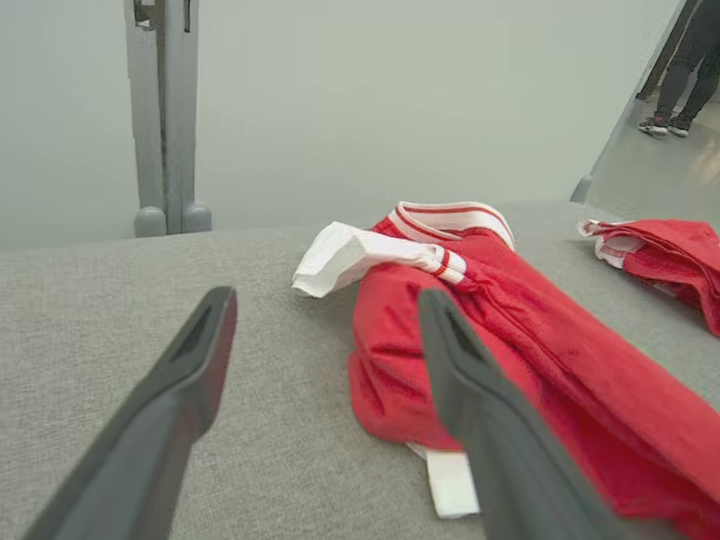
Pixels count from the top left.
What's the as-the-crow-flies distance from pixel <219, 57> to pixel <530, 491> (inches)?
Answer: 24 in
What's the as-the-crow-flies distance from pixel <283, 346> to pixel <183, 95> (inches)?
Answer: 17 in
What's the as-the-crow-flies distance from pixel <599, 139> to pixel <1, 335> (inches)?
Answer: 46 in
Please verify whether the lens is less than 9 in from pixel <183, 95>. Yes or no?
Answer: no
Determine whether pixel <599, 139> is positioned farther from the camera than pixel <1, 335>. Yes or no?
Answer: yes
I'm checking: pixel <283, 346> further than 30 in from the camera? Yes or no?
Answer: no
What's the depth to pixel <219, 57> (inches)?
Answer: 22 in
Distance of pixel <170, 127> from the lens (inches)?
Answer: 22 in
